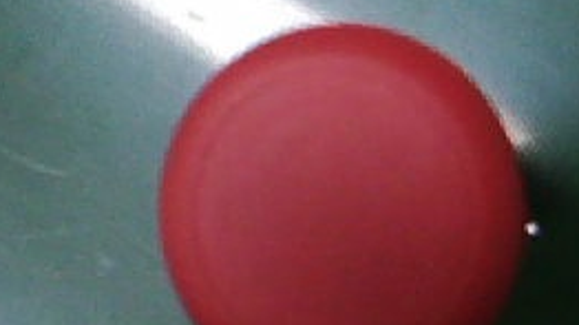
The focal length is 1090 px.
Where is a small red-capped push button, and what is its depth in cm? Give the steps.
Position in the image: (343, 208)
Opposite edges: (178, 286), (507, 140)
Apparent size = sqrt((507 - 178)^2 + (286 - 140)^2) = 360 px
Physical size ≈ 3.7 cm
Depth = focal length * physical size / apparent size = 1090 * 3.7 / 360 = 11.2 cm
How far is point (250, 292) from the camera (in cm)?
11.0
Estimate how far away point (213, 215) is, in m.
0.111
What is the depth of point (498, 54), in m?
0.182
